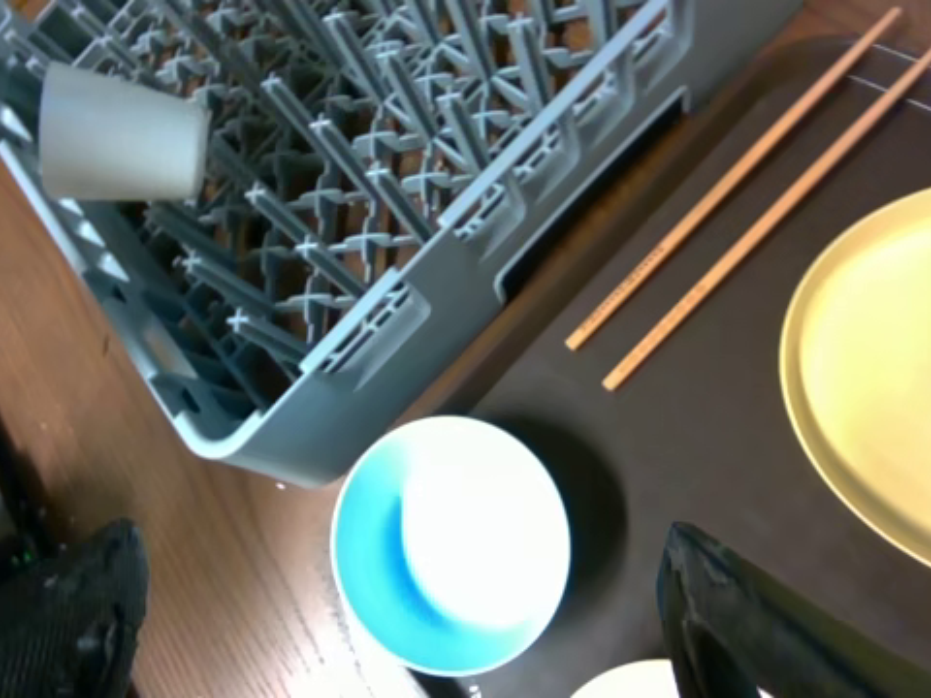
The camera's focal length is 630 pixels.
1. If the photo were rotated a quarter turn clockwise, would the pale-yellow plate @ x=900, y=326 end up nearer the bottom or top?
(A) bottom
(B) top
A
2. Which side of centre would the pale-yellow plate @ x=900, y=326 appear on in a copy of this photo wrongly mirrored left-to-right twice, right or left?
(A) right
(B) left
A
